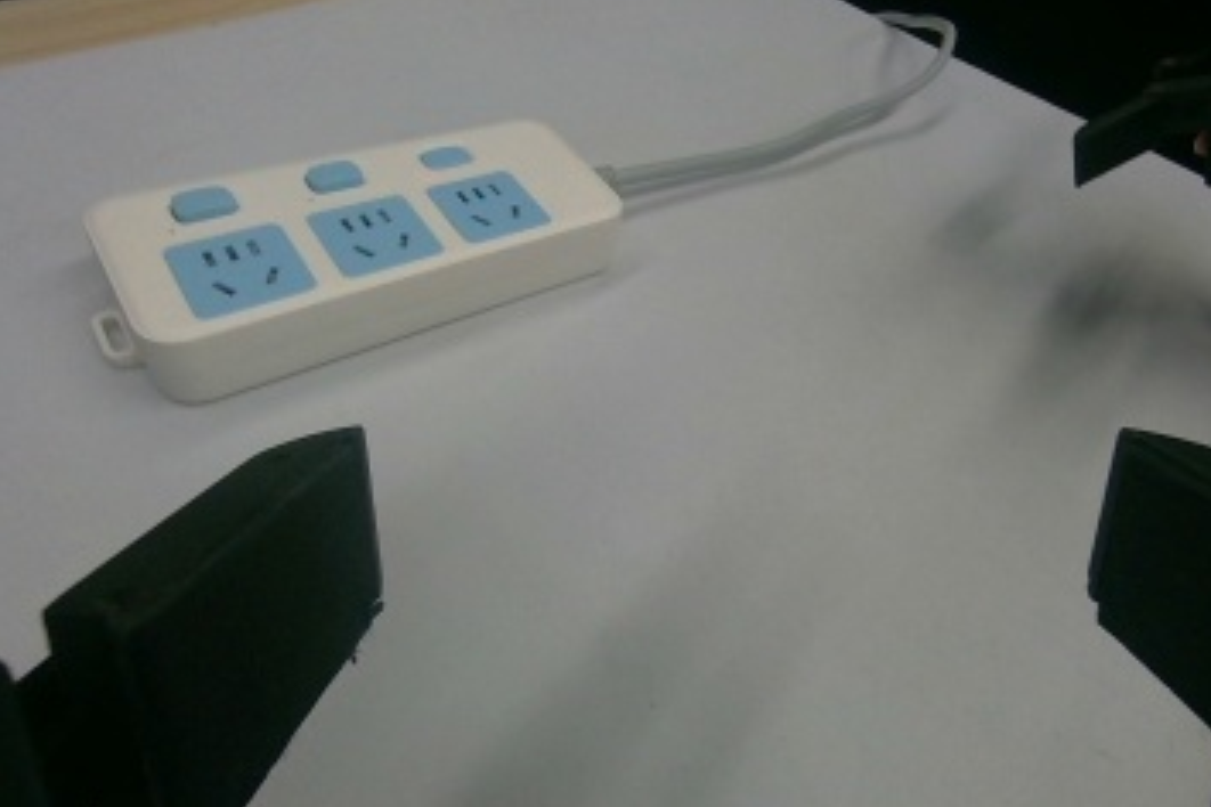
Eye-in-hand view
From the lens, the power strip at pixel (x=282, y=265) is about 22.7 centimetres away.
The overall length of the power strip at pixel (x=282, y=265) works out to 16.4 centimetres.
